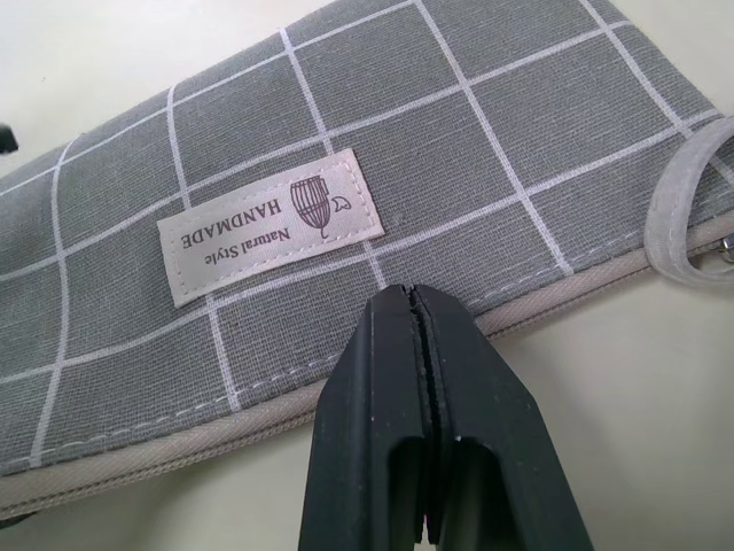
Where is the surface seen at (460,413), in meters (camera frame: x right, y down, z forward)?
(0.013, 0.018, 0.060)

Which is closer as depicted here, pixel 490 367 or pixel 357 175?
pixel 490 367

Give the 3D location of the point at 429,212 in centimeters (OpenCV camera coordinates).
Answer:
(1.6, -1.5, 10.6)

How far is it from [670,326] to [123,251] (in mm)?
135

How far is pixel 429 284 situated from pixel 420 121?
45 mm

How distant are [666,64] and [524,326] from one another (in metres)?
0.074

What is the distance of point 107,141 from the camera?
141 millimetres

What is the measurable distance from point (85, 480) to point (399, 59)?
12.7cm

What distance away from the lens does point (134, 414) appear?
9.8 centimetres

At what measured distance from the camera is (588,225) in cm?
9.6

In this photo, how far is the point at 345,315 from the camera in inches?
3.93

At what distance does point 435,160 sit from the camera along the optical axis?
0.363ft

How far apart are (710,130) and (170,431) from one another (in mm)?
131

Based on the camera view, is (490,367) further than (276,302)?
No

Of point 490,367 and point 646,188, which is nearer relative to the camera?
point 490,367

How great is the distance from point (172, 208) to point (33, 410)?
5.9 cm

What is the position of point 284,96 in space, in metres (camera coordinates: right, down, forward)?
(-0.022, -0.051, 0.127)

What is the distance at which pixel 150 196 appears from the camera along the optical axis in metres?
0.125

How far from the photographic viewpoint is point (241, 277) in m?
0.108

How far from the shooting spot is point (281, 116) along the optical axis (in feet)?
0.408

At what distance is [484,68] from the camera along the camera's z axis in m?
0.118
